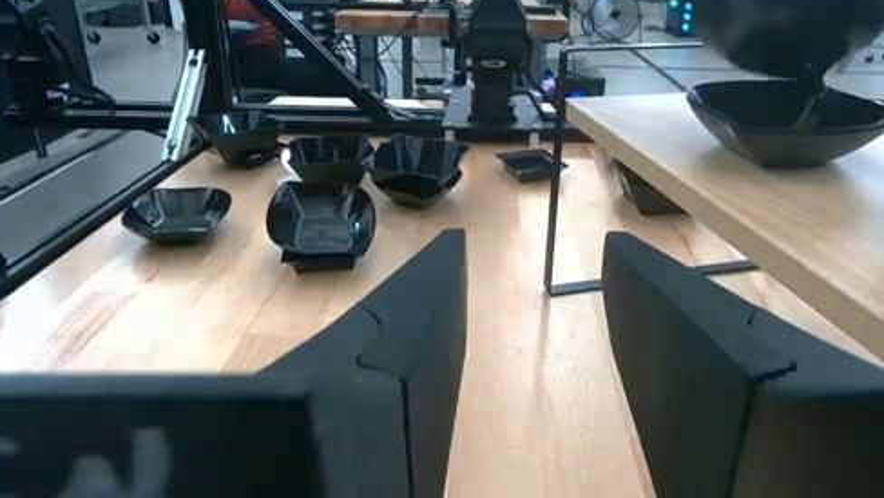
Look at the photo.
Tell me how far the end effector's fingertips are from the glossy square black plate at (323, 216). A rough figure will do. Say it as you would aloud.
forty-four centimetres
